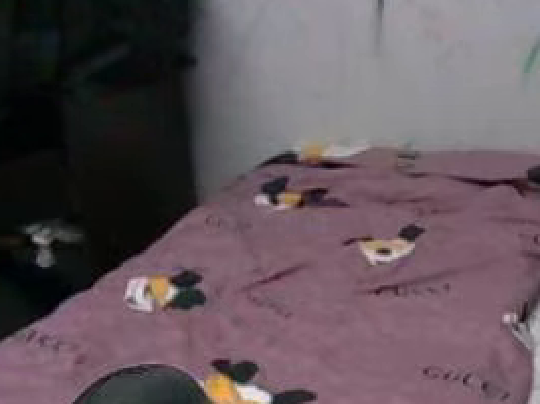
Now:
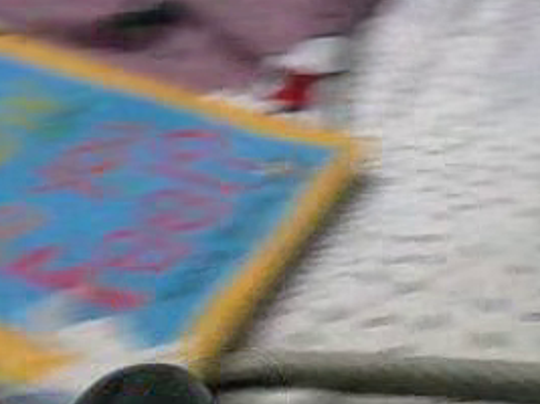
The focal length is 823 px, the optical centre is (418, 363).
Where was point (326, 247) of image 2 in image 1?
out of view
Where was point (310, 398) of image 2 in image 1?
out of view
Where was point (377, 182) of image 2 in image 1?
out of view
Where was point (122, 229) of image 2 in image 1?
out of view
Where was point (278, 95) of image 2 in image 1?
out of view
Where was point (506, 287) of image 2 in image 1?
out of view
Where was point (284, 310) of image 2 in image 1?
out of view
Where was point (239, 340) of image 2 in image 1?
out of view
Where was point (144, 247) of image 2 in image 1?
out of view
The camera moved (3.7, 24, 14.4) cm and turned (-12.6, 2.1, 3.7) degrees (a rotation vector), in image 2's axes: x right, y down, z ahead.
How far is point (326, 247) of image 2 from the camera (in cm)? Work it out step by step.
Match in image 1: out of view, so can't triangulate
Estimated depth ≈ 29.7 cm
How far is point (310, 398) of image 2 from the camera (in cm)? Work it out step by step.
Match in image 1: out of view, so can't triangulate
Estimated depth ≈ 24.4 cm
